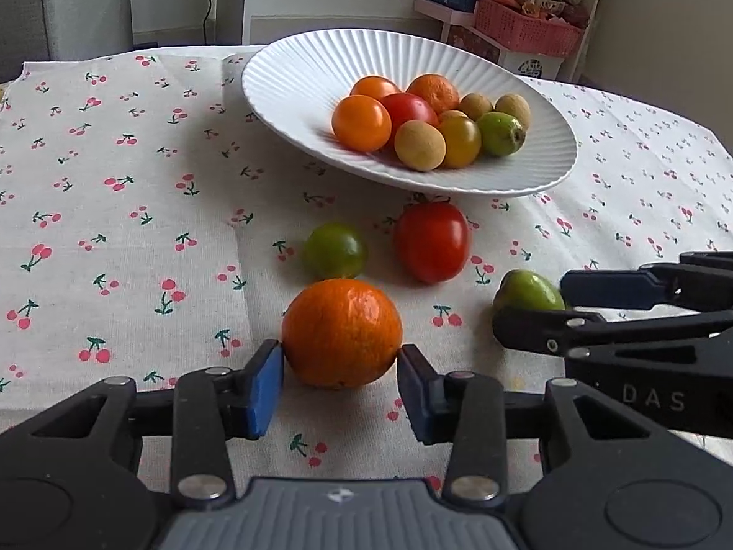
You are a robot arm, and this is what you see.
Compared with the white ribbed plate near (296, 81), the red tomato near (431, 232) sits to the right in the photo.
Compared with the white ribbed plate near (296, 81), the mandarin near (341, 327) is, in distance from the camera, closer.
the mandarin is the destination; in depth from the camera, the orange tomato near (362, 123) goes closer
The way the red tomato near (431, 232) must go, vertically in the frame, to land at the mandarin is down.
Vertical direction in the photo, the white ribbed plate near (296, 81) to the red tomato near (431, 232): down.
